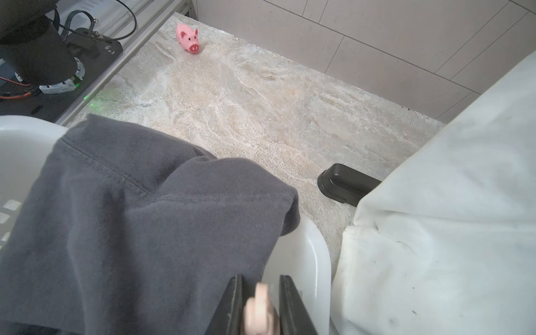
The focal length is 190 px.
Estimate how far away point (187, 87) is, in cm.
32.1
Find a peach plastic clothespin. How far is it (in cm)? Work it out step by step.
Location: (261, 310)
Edges: (244, 308), (274, 308)
Size in pixels = 274 - 244 = 30 px
Real size: about 1.1 cm
Depth = focal length * real size / size in pixels = 190 * 1.1 / 30 = 7.0 cm
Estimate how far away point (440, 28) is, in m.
0.355
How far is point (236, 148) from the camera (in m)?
0.288
